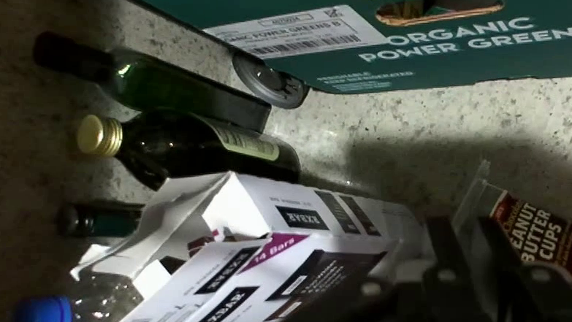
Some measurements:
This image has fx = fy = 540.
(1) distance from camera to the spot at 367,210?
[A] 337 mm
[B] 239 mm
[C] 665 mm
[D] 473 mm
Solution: D
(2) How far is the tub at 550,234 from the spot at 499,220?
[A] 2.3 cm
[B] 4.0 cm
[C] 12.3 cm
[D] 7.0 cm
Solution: B
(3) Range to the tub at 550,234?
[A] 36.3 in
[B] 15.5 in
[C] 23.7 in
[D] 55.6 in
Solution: B
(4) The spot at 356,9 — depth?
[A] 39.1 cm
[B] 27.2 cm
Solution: A
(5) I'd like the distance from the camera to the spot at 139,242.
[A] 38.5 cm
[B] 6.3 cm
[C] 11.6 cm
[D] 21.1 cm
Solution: A
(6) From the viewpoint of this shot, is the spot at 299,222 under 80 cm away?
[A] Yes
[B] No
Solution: A
